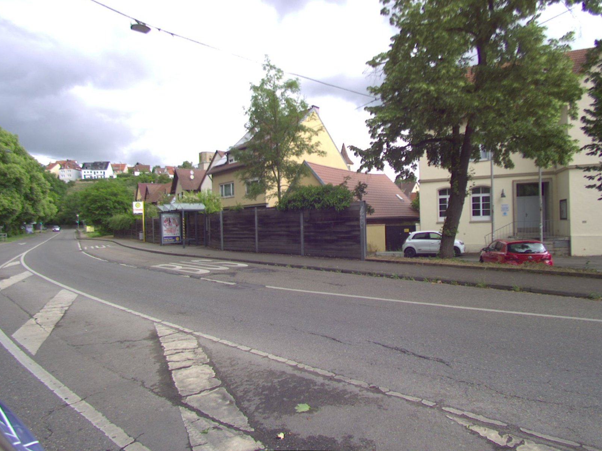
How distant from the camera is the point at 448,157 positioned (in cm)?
1438

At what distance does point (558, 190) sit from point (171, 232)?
24.7 metres

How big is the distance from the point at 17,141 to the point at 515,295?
72.2 metres

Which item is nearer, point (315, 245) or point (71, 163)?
point (315, 245)

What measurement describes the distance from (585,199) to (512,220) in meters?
4.03

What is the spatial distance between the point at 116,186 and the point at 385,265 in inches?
1890

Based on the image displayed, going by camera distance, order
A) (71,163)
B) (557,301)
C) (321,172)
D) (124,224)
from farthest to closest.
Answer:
(124,224)
(71,163)
(321,172)
(557,301)

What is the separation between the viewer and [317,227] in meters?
14.8

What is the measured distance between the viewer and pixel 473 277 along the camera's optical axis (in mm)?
9206

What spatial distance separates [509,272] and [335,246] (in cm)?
607

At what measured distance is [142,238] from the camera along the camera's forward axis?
1257 inches

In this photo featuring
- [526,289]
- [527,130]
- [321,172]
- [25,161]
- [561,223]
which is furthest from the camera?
[25,161]

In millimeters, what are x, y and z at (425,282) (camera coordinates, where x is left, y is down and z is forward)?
(-3102, 1376, 9412)

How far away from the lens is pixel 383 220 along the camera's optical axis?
29396 mm

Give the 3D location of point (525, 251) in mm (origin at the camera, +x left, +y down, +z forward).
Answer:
(-7984, 924, 13462)

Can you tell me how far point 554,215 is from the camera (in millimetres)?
22152

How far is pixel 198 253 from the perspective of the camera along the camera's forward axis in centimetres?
1944

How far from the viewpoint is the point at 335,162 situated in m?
40.1

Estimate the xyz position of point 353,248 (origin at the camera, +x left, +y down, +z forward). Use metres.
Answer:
(-1.88, 0.80, 13.57)

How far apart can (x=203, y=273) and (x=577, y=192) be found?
63.3ft

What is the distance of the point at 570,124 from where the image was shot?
12.4 m

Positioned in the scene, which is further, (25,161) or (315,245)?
(25,161)

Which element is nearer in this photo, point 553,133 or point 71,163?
point 553,133
